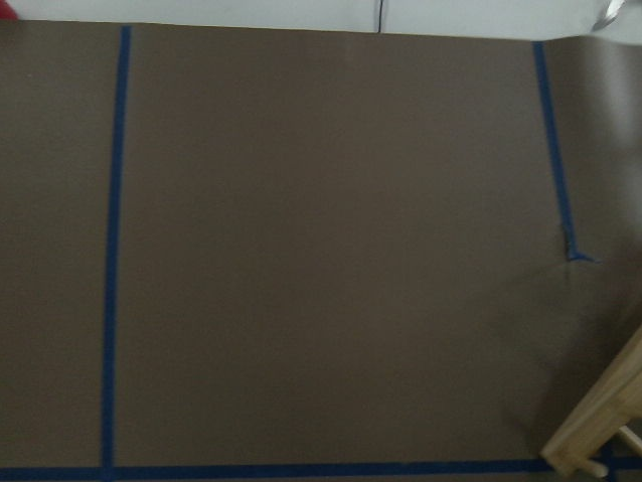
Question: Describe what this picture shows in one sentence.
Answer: A plain brown surface is marked with strips of blue tape, with a white panelled surface along the top edge and part of a light wooden object at the lower right.

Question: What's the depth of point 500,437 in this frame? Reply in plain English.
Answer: Close to 38.8 centimetres.

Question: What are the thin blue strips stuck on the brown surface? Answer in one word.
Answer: Tape

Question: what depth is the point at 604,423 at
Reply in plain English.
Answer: 36.9 centimetres or so.

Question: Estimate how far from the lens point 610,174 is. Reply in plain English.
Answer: The depth is 44.5 centimetres.

